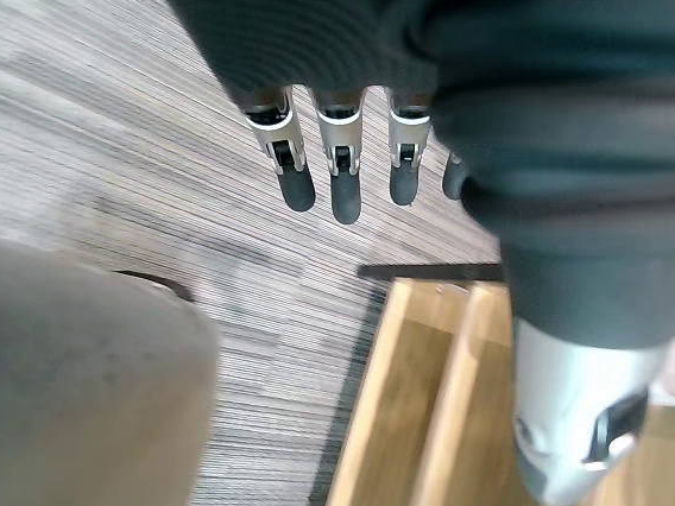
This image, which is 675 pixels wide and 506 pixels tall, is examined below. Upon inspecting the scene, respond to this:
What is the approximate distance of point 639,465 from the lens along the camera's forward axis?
25.2 cm

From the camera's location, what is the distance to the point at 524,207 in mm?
64

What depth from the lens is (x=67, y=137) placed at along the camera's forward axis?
1.556ft

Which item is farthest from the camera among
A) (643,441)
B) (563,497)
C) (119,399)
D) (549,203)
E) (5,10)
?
(5,10)

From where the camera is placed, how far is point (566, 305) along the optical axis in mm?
67

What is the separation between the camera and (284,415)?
1.919ft

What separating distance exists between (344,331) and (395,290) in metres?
0.13

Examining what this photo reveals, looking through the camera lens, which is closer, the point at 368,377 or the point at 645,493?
the point at 645,493

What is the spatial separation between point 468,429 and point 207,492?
39.9 cm

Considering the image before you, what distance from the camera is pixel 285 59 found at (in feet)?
0.26

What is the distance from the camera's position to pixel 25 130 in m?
0.46

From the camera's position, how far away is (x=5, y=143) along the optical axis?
447 millimetres

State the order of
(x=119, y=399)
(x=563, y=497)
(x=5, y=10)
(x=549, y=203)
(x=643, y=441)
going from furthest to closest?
1. (x=5, y=10)
2. (x=643, y=441)
3. (x=119, y=399)
4. (x=563, y=497)
5. (x=549, y=203)

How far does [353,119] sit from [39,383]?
0.16m

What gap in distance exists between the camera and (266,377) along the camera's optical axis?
1.885 ft

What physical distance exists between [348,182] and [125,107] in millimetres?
475

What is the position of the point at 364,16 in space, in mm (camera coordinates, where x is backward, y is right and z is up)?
(-63, 5, 41)

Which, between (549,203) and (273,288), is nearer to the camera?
(549,203)

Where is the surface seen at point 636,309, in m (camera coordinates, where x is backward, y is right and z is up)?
(-0.060, 0.052, -0.010)

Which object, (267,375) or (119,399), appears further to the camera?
(267,375)

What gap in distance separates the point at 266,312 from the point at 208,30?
53.0cm

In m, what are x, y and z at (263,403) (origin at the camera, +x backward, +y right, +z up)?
(-0.570, -0.117, -0.239)

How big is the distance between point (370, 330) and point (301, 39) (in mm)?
622
